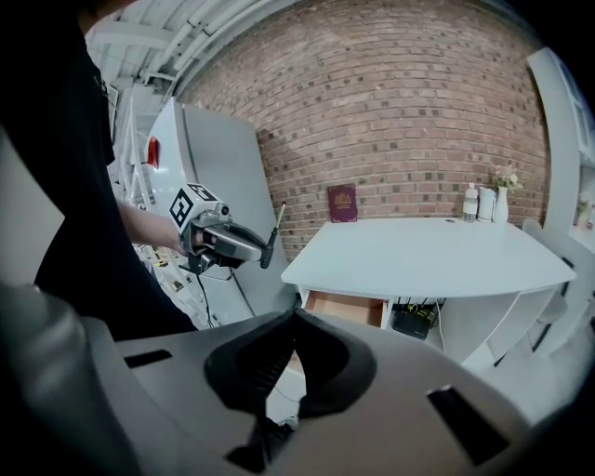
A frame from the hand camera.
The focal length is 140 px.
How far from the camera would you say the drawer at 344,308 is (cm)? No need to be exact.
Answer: 54 cm.
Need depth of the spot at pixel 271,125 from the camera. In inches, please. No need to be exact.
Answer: 32 in.
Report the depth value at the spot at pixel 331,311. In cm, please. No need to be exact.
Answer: 55 cm.
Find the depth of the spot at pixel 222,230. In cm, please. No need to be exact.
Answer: 22 cm.
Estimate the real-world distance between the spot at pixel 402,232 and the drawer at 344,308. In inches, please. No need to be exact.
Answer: 17 in.
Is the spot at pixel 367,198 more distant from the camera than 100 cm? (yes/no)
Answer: No.
